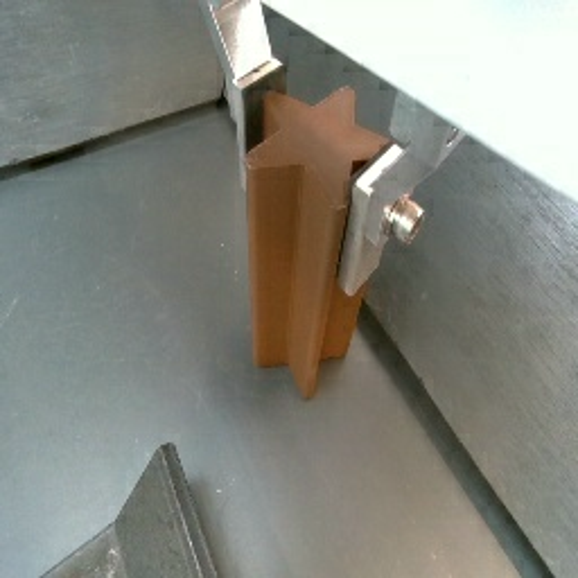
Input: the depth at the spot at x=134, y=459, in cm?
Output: About 17 centimeters.
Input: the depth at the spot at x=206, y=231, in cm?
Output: About 24 centimeters.
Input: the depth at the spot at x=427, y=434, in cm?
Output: About 18 centimeters.
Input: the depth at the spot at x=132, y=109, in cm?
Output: About 27 centimeters.
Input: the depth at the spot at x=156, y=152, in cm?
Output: About 28 centimeters.
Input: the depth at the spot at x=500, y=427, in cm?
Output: About 16 centimeters.
